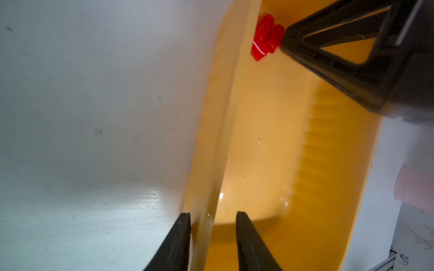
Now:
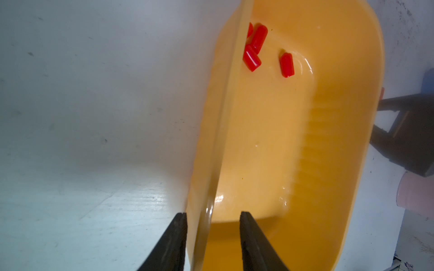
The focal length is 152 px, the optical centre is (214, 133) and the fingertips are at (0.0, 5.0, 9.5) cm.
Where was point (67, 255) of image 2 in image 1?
[59, 260]
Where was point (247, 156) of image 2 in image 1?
[250, 152]
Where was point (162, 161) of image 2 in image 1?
[162, 154]
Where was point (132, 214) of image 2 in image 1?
[131, 213]
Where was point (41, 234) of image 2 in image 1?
[28, 237]
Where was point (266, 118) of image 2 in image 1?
[271, 112]
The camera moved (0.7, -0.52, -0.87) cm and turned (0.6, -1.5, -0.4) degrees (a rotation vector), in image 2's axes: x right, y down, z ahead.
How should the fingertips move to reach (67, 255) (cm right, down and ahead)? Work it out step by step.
Same point in image 1: (59, 260)
Lens distortion: small
Corrected for the turn = (59, 260) rotated by (-0.6, 1.5, 0.4) degrees = (65, 258)
Disparity in y = 258 - 255 = 3 px, too small to triangulate
Depth ≈ 11.2 cm
Right of the camera ≈ -10.8 cm
Down from the camera ≈ 8.5 cm
Offset = (right, down, depth) - fingertips = (-10.8, 8.5, 11.2) - (0.0, 5.0, 9.5) = (-10.8, 3.5, 1.7) cm
Is that point where the fingertips would close? no
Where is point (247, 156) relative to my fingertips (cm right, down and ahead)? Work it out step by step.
Same point in image 1: (250, 152)
Lens distortion: small
Corrected for the turn = (250, 152) rotated by (-0.6, 1.5, 0.4) degrees = (254, 154)
Disparity in x = 254 - 247 = 7 px, too small to triangulate
Depth ≈ 16.7 cm
Right of the camera ≈ 3.6 cm
Down from the camera ≈ 2.3 cm
Offset = (right, down, depth) - fingertips = (3.6, 2.3, 16.7) - (0.0, 5.0, 9.5) = (3.6, -2.7, 7.2) cm
Is that point where the fingertips would close? no
